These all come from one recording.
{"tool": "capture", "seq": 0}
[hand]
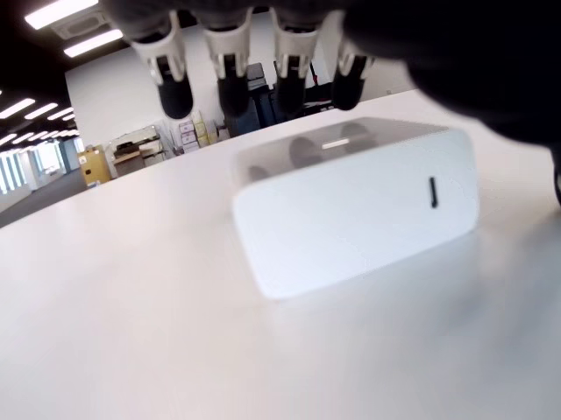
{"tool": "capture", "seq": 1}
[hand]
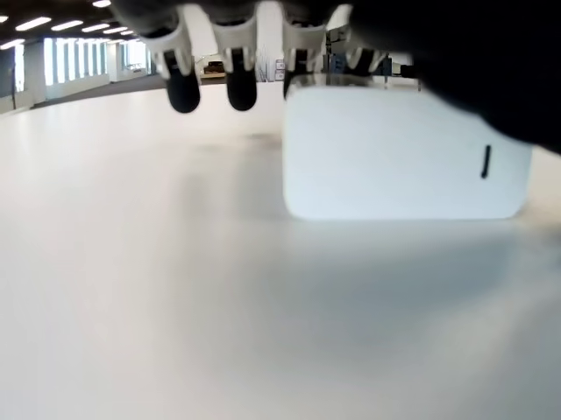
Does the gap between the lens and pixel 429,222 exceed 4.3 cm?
yep
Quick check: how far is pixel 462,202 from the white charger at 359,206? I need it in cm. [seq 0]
About 2.9 cm apart.
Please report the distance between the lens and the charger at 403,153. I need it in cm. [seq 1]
Its depth is about 7.4 cm.
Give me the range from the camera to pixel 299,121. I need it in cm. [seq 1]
I'd estimate 7.2 cm.
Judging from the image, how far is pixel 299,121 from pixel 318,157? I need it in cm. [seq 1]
I'd say 0.9 cm.
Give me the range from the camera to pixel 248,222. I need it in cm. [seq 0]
Around 7.8 cm.
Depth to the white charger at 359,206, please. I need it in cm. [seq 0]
Its depth is about 8.0 cm.
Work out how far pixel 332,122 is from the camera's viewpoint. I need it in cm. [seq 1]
Pixel 332,122 sits about 7.2 cm away.
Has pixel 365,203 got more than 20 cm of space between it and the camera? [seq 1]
nope
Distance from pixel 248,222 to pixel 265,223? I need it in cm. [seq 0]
Looks like 0.4 cm.
